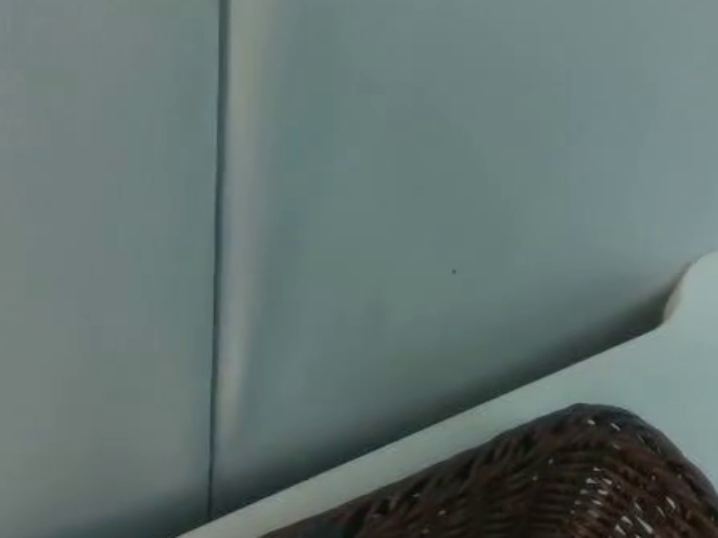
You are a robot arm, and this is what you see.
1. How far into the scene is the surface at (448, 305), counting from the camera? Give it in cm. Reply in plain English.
Approximately 44.4 centimetres.
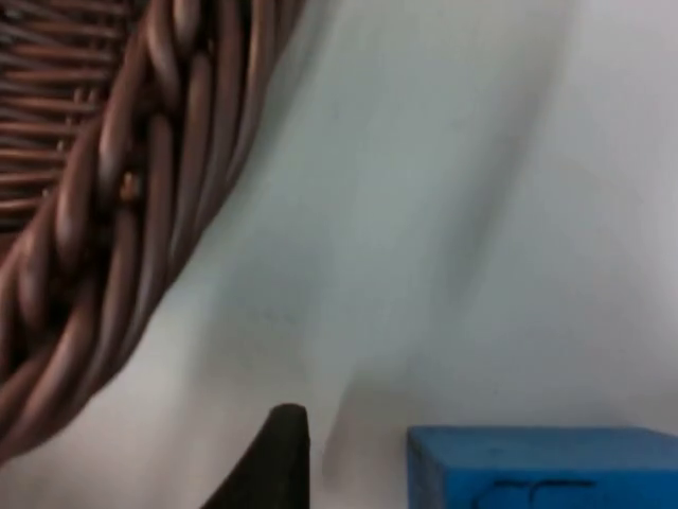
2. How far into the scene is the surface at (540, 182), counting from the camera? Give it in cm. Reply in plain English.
Approximately 14.2 centimetres.
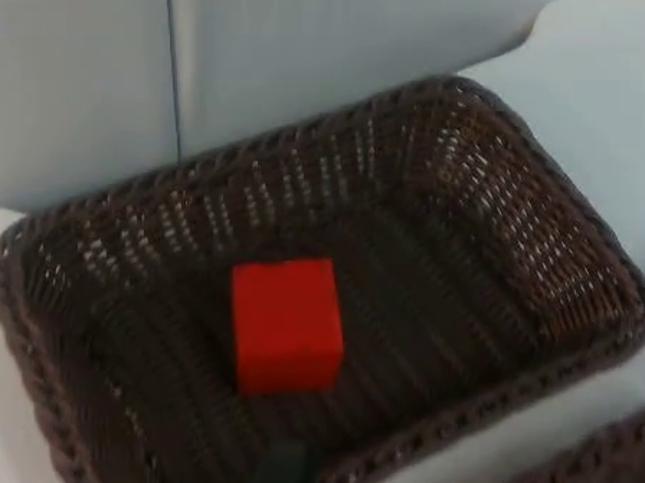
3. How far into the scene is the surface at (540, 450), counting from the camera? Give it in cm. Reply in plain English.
Approximately 46.5 centimetres.
